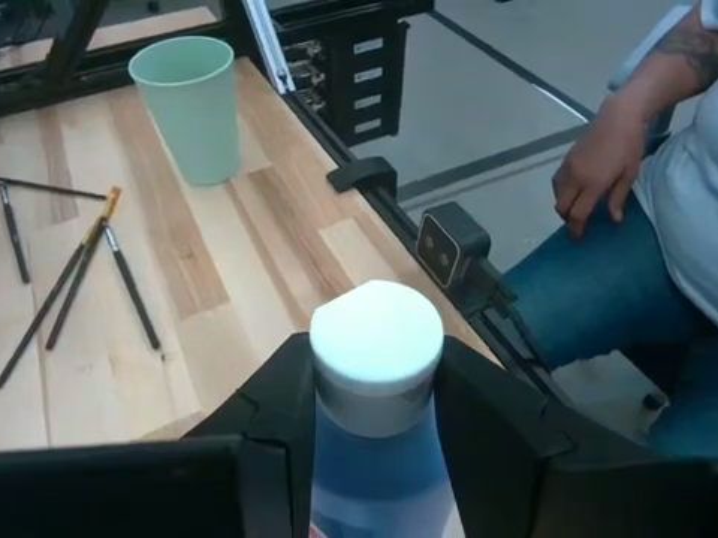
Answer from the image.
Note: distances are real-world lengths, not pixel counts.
direct distance the spot at (x=569, y=87)–the spot at (x=531, y=262): 1756 mm
the spot at (x=642, y=302) compared to the spot at (x=504, y=56), nearer: The spot at (x=642, y=302)
nearer the camera, the seated person at (x=705, y=224) or the white cap at (x=376, y=332): The white cap
straight-line distance the white cap at (x=376, y=332) to the seated person at (x=705, y=224): 609 mm
the spot at (x=569, y=87) depth from viewpoint: 2124 mm
farther target (the spot at (x=531, y=262), the spot at (x=17, y=214)): The spot at (x=531, y=262)
depth at the spot at (x=449, y=59): 2312 mm
